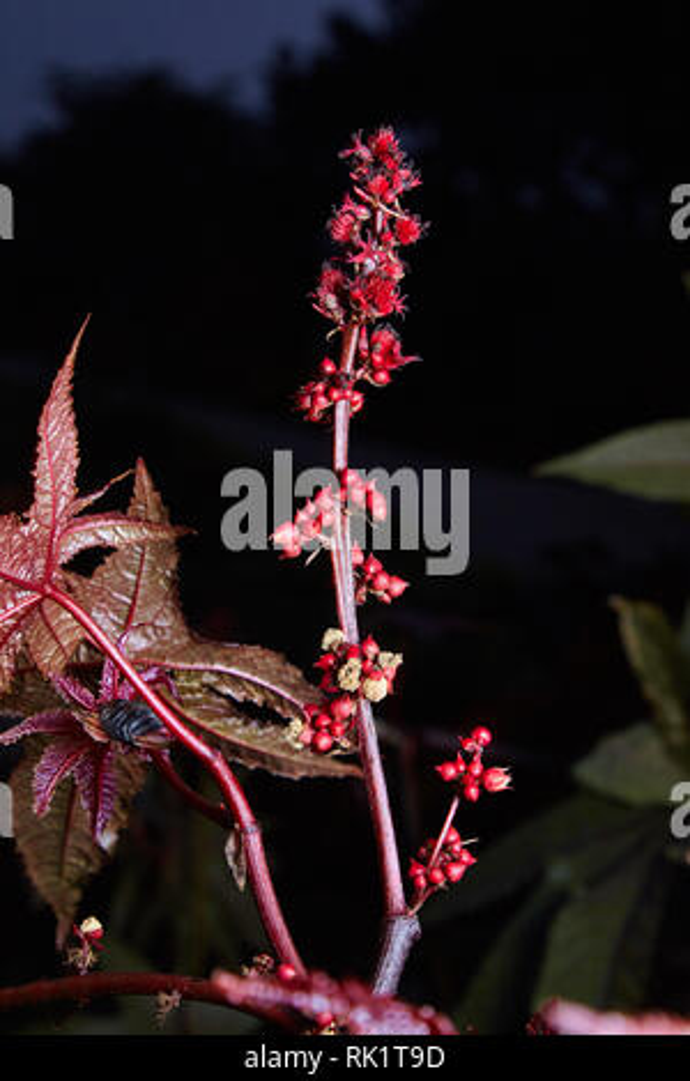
Input: What is the longest measurement of the cluster of red fruit located at (364, 272) (cm)? Answer in a sentence.
Output: From one end to the other, the cluster of red fruit located at (364, 272) is roughly 9.5 cm.
Input: Tell me how far into the scene the cluster of red fruit located at (364, 272) sits, measured from the camera. Measure in cm. Answer in a sentence.
Output: The camera depth at the cluster of red fruit located at (364, 272) is 51.1 cm.
Input: How far away from the viewer does the red stem located at (369, 734) sit (cm)? Answer in a sentence.
Output: The distance between the lens and the red stem located at (369, 734) is 51.2 cm.
